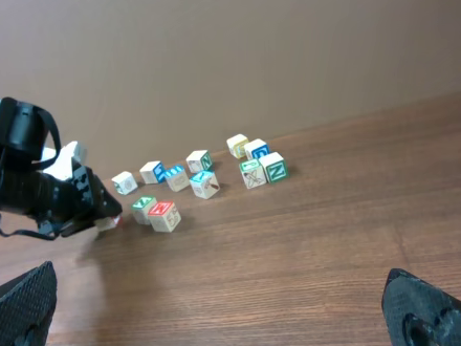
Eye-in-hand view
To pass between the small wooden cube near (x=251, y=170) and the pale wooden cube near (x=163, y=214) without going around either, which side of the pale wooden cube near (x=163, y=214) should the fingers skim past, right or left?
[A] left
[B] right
[B] right
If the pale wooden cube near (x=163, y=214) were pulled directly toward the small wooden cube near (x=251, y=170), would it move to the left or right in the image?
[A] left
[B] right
[B] right
